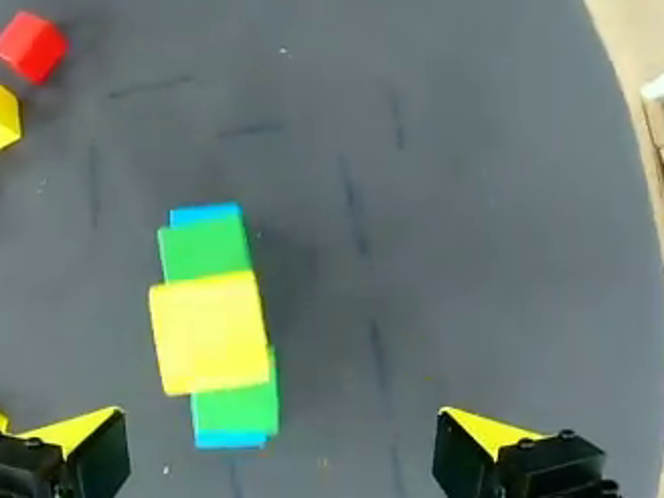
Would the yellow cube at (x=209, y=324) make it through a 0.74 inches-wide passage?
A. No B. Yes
A
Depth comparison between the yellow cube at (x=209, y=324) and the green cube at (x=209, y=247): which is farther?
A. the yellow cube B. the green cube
B
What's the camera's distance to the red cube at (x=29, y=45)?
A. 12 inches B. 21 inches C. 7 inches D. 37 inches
C
